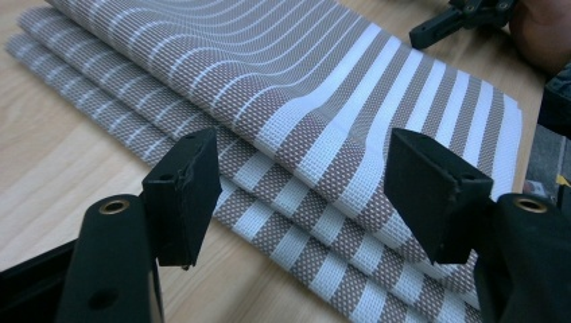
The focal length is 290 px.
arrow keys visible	False.
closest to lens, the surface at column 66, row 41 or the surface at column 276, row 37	surface at column 66, row 41
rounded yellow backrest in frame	False.
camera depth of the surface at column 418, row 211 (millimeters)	86
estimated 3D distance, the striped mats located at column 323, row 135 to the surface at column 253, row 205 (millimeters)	50
